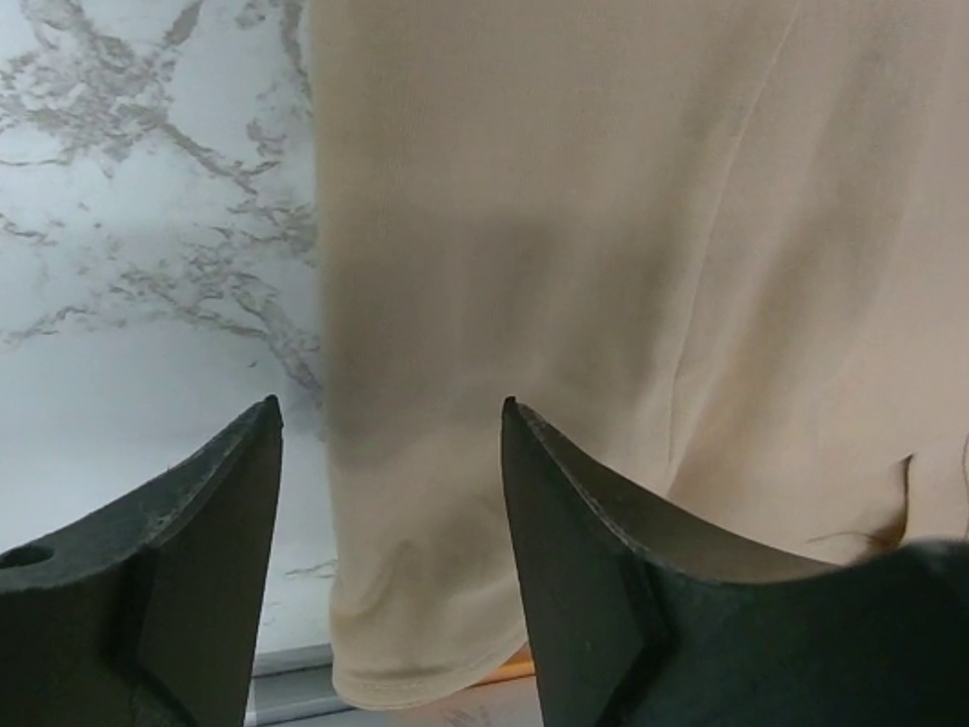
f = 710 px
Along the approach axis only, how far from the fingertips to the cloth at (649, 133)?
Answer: 29mm
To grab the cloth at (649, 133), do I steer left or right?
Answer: Right
